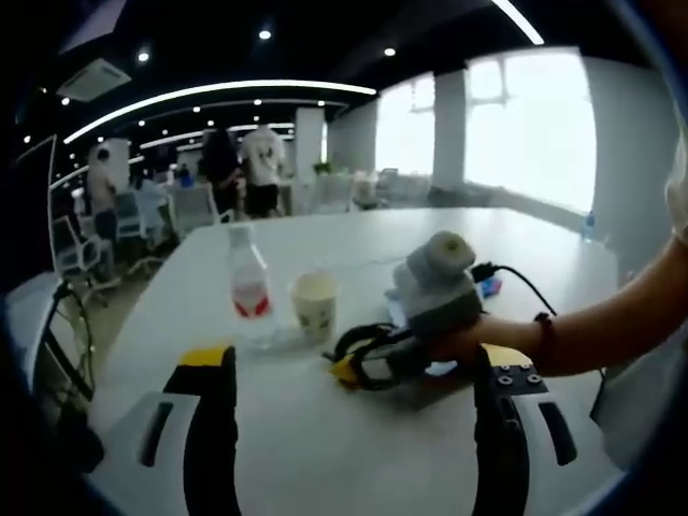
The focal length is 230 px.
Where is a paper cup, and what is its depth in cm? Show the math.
Location: (314, 290)
Edges: (314, 272), (314, 341)
Apparent size = 341 − 272 = 69 px
Physical size ≈ 10.1 cm
Distance from the camera = focal length × physical size / apparent size = 230 × 10.1 / 69 = 33.7 cm
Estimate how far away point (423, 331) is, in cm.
17.3
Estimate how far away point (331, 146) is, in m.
6.189
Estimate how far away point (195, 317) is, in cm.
32.4
